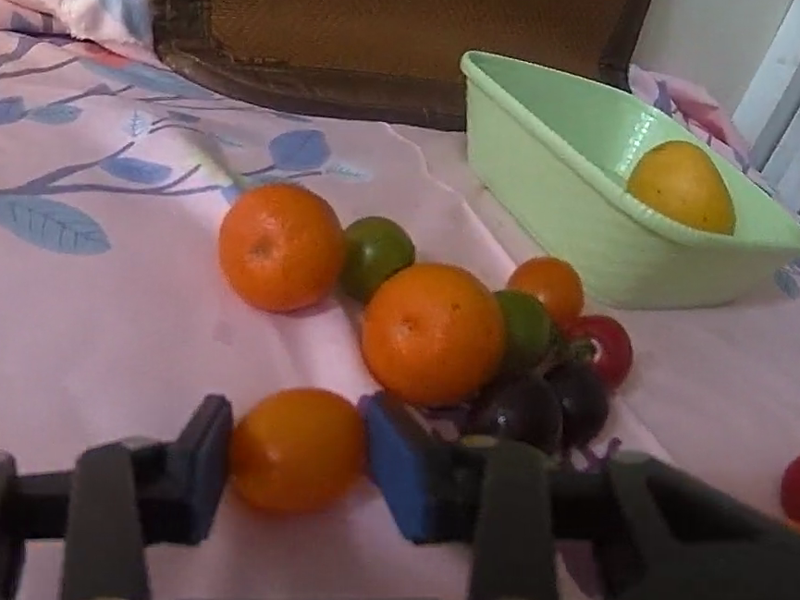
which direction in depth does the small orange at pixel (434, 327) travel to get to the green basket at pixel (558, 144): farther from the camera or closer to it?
farther
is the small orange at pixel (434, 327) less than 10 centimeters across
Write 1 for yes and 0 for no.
1
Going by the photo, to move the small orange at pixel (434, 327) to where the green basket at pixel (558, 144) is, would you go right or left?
right
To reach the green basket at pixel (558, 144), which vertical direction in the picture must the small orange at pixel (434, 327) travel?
up
